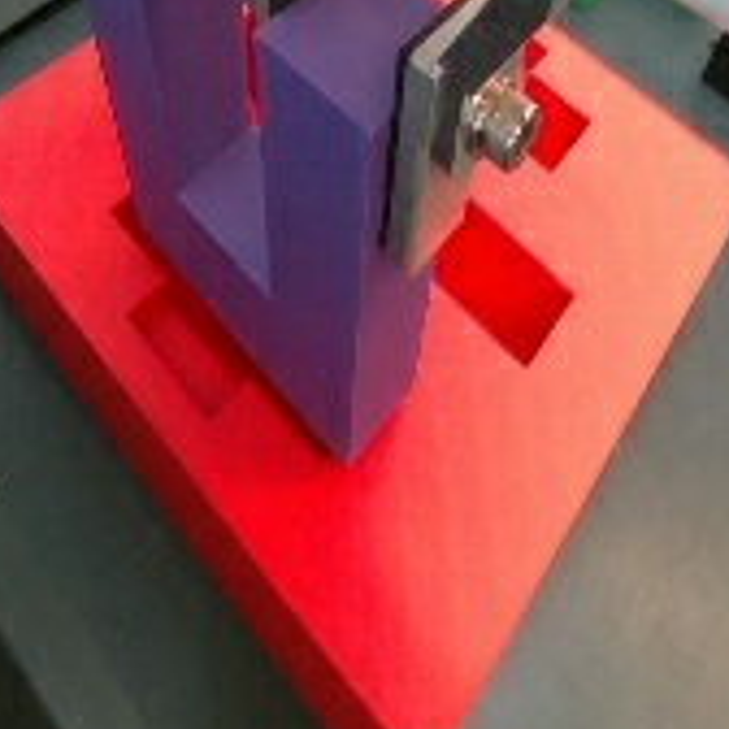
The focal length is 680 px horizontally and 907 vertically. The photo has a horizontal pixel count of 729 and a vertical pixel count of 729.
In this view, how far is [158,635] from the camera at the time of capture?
8.98 inches

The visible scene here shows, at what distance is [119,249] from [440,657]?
0.14 metres

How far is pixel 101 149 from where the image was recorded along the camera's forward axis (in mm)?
242

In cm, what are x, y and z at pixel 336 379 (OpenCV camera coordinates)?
(-0.8, 0.3, 17.9)

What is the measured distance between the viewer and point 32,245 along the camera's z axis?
0.22m

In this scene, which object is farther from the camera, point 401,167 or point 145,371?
point 145,371

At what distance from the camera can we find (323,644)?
0.604 feet

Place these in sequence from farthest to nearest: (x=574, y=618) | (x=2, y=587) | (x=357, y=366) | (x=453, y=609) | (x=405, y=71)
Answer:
(x=574, y=618)
(x=2, y=587)
(x=453, y=609)
(x=357, y=366)
(x=405, y=71)

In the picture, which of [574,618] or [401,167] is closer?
[401,167]

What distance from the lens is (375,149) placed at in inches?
4.83

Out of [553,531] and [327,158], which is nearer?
[327,158]

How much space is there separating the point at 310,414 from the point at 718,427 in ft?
0.64

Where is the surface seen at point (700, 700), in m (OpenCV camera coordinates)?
(0.116, 0.087, 0.250)

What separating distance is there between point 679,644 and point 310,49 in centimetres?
21.6

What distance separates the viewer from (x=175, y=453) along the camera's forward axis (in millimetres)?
200

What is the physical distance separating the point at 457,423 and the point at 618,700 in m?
0.10

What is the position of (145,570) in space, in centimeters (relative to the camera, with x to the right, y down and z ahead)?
(-7.7, 5.4, 23.6)

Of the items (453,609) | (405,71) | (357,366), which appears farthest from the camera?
(453,609)

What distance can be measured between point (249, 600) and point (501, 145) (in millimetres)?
143

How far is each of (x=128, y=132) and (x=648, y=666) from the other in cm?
22.4

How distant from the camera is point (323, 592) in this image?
0.623 ft

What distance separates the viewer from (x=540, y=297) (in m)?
0.26

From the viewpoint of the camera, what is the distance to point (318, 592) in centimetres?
19.0
